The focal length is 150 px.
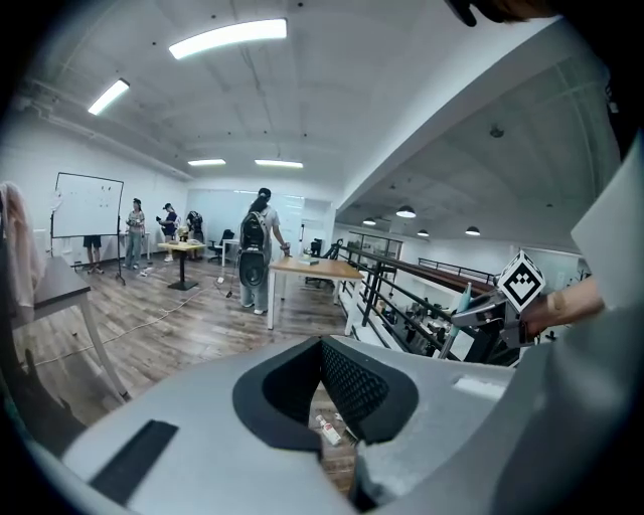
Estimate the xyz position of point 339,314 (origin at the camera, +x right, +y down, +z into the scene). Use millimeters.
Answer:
(291, 832, 2235)

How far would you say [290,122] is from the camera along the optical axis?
2.76 m

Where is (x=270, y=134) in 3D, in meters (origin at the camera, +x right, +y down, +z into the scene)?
(-1.302, -3.264, 3.182)

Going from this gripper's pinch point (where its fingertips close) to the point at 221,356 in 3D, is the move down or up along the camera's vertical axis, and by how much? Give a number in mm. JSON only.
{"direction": "down", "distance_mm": 782}

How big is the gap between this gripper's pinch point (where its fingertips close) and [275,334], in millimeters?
1692

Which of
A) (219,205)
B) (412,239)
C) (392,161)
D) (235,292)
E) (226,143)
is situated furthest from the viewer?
(412,239)

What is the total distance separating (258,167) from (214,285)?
4088mm

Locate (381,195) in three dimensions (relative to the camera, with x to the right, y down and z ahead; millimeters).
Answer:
(2321, -2436, 5283)

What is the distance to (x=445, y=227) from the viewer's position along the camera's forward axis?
18.941 feet

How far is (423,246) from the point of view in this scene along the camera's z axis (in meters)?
7.43

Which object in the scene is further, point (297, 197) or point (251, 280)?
point (297, 197)

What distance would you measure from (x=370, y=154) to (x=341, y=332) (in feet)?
8.71

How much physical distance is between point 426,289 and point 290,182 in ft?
27.49

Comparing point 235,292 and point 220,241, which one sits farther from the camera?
point 220,241

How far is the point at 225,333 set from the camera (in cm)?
135.6

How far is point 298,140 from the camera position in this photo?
3.40 meters

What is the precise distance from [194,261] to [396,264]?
4998mm

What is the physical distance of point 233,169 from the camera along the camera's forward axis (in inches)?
173.06

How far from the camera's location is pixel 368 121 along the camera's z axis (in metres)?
2.16

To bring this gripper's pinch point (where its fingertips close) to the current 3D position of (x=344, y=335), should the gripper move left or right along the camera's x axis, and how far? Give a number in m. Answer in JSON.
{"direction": "right", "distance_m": 0.281}

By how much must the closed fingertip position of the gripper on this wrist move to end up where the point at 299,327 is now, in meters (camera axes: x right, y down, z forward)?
(-0.264, 0.769, 1.640)

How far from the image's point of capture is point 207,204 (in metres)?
4.36

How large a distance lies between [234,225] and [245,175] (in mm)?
1754

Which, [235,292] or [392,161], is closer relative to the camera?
[392,161]

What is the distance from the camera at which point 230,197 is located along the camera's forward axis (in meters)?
4.43

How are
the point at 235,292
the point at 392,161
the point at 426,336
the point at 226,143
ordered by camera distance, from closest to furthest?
the point at 426,336, the point at 392,161, the point at 235,292, the point at 226,143

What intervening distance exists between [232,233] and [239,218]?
21.22 inches
